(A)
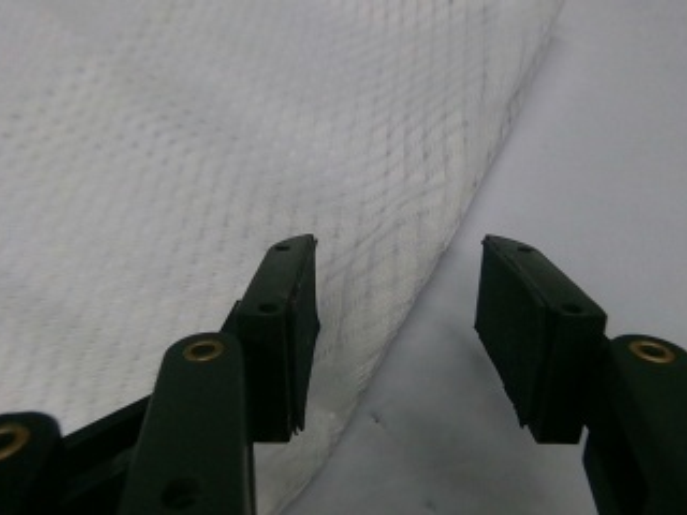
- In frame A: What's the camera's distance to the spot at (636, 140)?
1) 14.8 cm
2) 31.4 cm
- 1
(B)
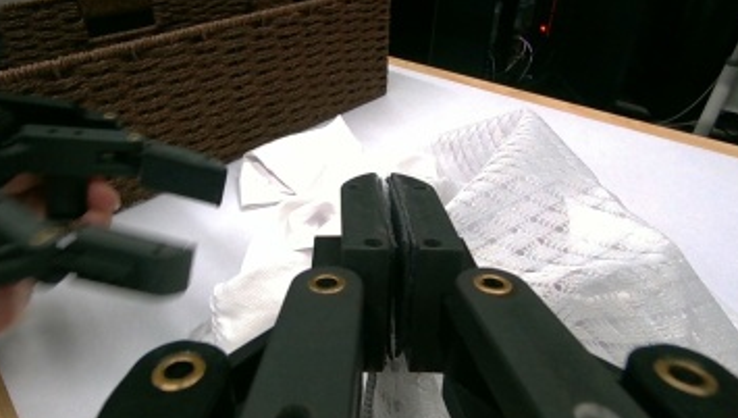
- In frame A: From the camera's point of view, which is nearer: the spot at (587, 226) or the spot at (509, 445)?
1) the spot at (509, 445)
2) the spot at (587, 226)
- 1
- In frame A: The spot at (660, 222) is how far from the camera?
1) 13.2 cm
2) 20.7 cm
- 1
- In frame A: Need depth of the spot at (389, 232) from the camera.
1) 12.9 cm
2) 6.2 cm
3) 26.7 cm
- 1
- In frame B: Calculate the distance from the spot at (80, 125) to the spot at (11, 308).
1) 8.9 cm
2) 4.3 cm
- 1
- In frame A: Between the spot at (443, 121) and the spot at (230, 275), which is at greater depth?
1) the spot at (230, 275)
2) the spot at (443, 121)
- 2
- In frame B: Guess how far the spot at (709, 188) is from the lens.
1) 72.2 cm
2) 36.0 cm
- 2
